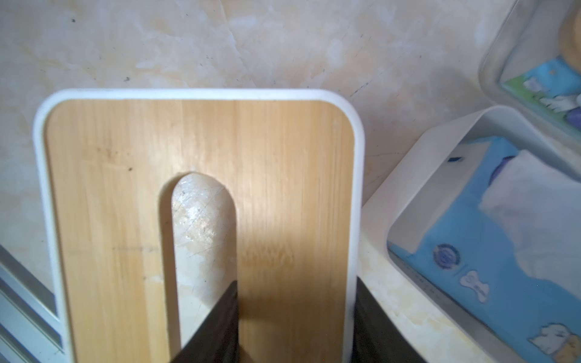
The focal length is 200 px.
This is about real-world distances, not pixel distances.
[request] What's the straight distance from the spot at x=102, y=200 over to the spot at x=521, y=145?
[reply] 241 millimetres
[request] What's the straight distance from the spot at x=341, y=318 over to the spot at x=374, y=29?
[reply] 220 millimetres
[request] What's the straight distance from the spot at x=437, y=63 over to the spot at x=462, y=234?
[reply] 152 millimetres
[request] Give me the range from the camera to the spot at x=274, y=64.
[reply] 189 millimetres
